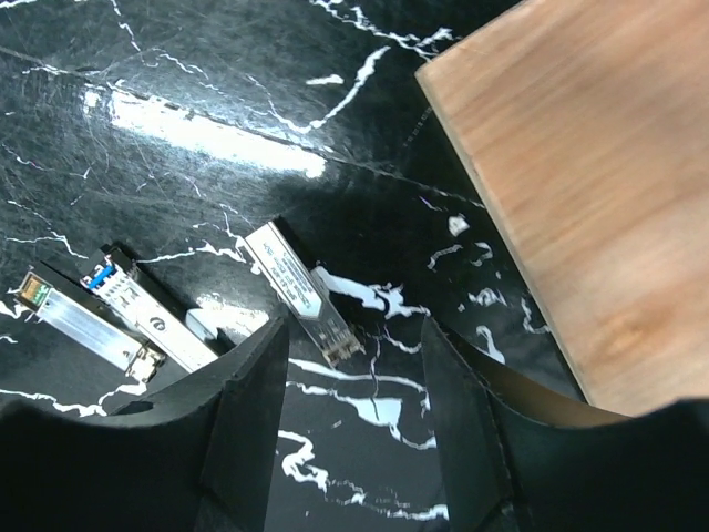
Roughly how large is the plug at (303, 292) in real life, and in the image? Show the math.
Actual span ≈ 5.5 cm
Edge pixels: (257, 229), (350, 355)
Span in pixels = √((350 − 257)² + (355 − 229)²) = 157 px
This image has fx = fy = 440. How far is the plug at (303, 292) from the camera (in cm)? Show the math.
Distance = focal length × actual span / span in pixels = 440 × 5.5 / 157 = 15.4 cm
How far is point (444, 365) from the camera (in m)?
0.110
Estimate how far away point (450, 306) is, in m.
0.161
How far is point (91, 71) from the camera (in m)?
0.136
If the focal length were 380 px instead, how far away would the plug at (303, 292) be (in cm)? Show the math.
Distance = focal length × actual span / span in pixels = 380 × 5.5 / 157 = 13.3 cm
